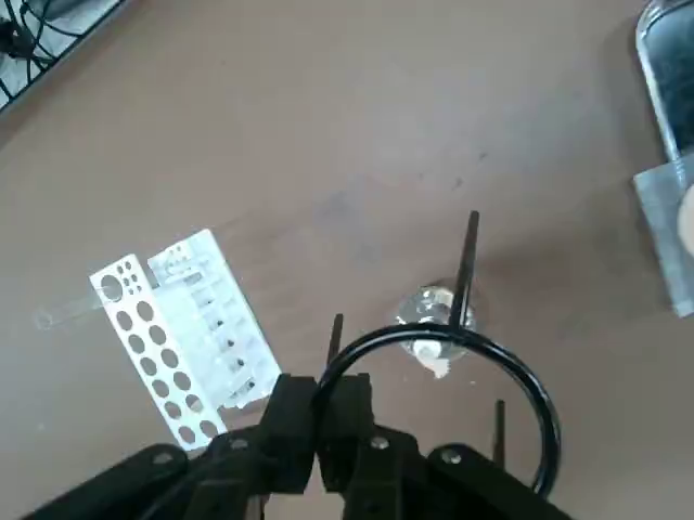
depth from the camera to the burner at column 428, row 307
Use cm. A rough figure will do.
roughly 44 centimeters
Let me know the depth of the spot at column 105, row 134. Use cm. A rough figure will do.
roughly 51 centimeters
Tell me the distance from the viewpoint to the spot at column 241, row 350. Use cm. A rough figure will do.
roughly 52 centimeters
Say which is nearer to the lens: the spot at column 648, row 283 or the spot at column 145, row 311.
the spot at column 648, row 283
